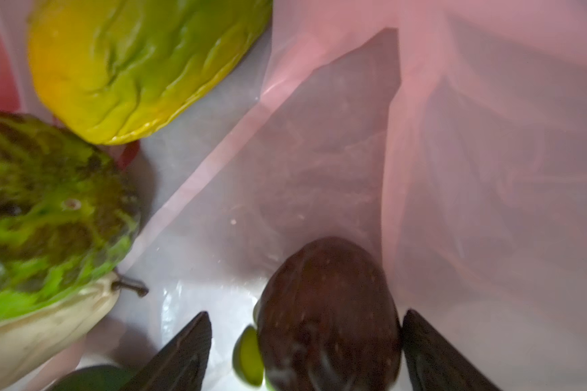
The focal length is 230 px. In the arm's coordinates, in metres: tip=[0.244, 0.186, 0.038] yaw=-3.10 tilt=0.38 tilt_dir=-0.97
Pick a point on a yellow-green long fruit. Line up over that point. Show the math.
Yellow-green long fruit: at (135, 66)
Spot straight below the gripper: (301, 324)
Offset right in the image ≈ -0.056 m
Offset up in the image ≈ 0.093 m
Image right, in the arm's axes = (cos(yaw), sin(yaw)) = (cos(-3.10), sin(-3.10)) = (-0.999, -0.042)
Image up, in the arm's axes = (-sin(yaw), cos(yaw)) = (0.042, -0.999)
Move = offset right × image right + offset up × image up = -0.056 × (-0.999, -0.042) + 0.093 × (0.042, -0.999) = (0.060, -0.091) m
Target = tip + move = (0.244, 0.186) + (0.060, -0.091) = (0.304, 0.095) m
Length of the move = √(0.060² + (-0.091)²) = 0.109 m
Already lined up (within 0.02 m)? 0.109 ≥ 0.02, so no
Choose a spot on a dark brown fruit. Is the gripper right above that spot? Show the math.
Dark brown fruit: at (329, 314)
Spot straight below the gripper: (301, 324)
Offset right in the image ≈ 0.013 m
Offset up in the image ≈ 0.016 m
Image right, in the arm's axes = (cos(yaw), sin(yaw)) = (cos(-3.10), sin(-3.10)) = (-0.999, -0.042)
Image up, in the arm's axes = (-sin(yaw), cos(yaw)) = (0.042, -0.999)
Move = offset right × image right + offset up × image up = 0.013 × (-0.999, -0.042) + 0.016 × (0.042, -0.999) = (-0.012, -0.017) m
Target = tip + move = (0.244, 0.186) + (-0.012, -0.017) = (0.232, 0.169) m
Length of the move = √((-0.012)² + (-0.017)²) = 0.021 m
Lined up (within 0.02 m)? 0.021 ≥ 0.02, so no
